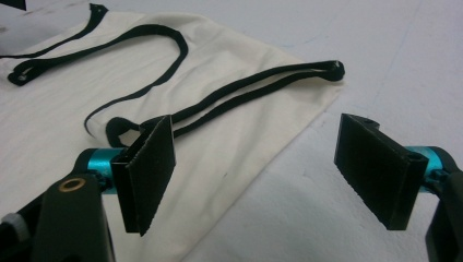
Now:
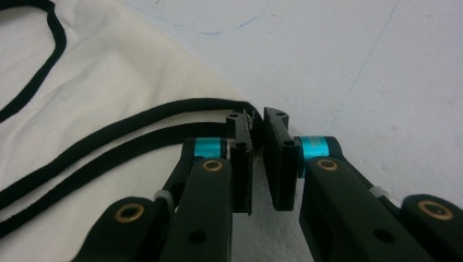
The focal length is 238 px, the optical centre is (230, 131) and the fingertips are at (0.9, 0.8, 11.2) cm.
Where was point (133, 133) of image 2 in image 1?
[253, 85]
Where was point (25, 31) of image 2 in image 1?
[154, 46]
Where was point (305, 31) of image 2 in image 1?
[350, 44]
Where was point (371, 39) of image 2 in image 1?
[396, 46]
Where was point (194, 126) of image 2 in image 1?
[292, 76]
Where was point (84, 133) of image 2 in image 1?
[218, 86]
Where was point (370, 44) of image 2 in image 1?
[396, 48]
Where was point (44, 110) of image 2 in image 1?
[185, 80]
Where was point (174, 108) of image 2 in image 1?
[280, 69]
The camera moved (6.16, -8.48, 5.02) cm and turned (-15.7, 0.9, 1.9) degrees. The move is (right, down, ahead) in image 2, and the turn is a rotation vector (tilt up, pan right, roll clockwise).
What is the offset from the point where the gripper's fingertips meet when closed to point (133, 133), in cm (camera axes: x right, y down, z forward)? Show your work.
In image 1: (253, 85)
Lens distortion: small
With the camera's turn undone = (253, 85) rotated by (15.7, -0.9, -1.9) degrees = (248, 11)
Disparity in y = 11 − 133 = -122 px
Pixels from centre = 11 − 131 = -120 px
Depth = (focal length × move down − pixels from centre × move ahead) ÷ disparity = (238 × (-8.48) − (-120) × 5.02) ÷ (-122) = (-2018.24 − (-602.4)) ÷ (-122) = -1415.84 ÷ (-122) = 11.6 cm
Right of the camera = (x − centre x) × depth ÷ focal length = (133 − 230) × 11.6 ÷ 238 = -4.7 cm
Down from the camera = (y − centre y) × depth ÷ focal length = (133 − 131) × 11.6 ÷ 238 = 0.1 cm
From the fingertips = (right, down, depth) − fingertips = (-4.7, 0.1, 11.6) − (0.9, 0.8, 11.2) = (-5.6, -0.7, 0.4) cm
Would the fingertips close on that exact spot? no
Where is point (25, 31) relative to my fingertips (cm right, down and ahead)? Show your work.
In image 1: (154, 46)
Lens distortion: small
With the camera's turn undone = (154, 46) rotated by (15.7, -0.9, -1.9) degrees = (133, -35)
Disparity in x = 133 − 25 = 108 px
Pixels from centre = 133 − 230 = -97 px
Depth = (focal length × move right − pixels from centre × move ahead) ÷ disparity = (238 × 6.16 − (-97) × 5.02) ÷ 108 = (1466.08 − (-486.94)) ÷ 108 = 1953.02 ÷ 108 = 18.1 cm
Right of the camera = (x − centre x) × depth ÷ focal length = (25 − 230) × 18.1 ÷ 238 = -15.6 cm
Down from the camera = (y − centre y) × depth ÷ focal length = (31 − 131) × 18.1 ÷ 238 = -7.6 cm
From the fingertips = (right, down, depth) − fingertips = (-15.6, -7.6, 18.1) − (0.9, 0.8, 11.2) = (-16.5, -8.4, 6.9) cm
Would the fingertips close on that exact spot? no
